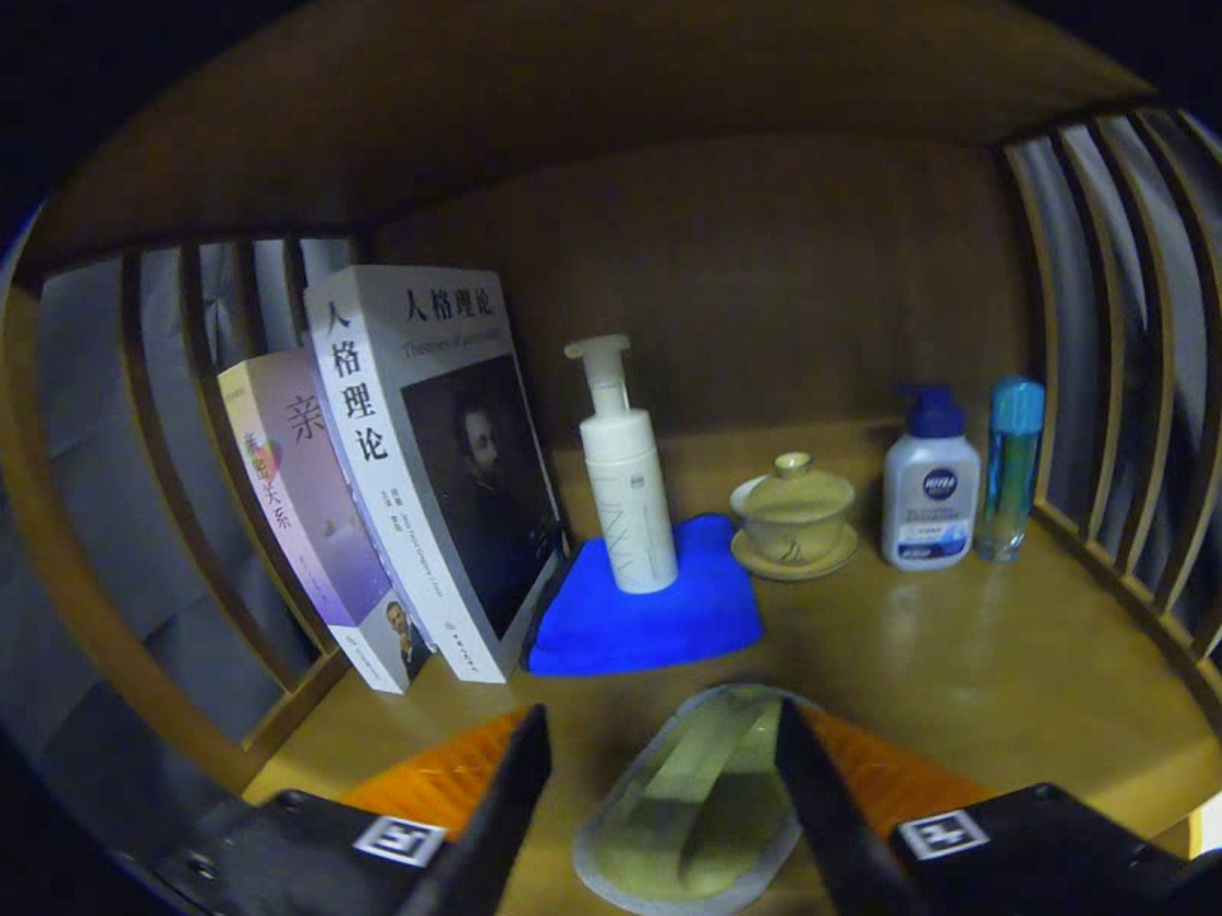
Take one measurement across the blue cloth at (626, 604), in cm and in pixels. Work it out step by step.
True span ~ 12.9 cm
Edge pixels: (539, 625), (748, 576)
Apparent span = sqrt((748 - 539)**2 + (625 - 576)**2) = 215 px
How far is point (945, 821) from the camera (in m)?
0.062
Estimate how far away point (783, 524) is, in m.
0.293
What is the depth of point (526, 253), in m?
0.313
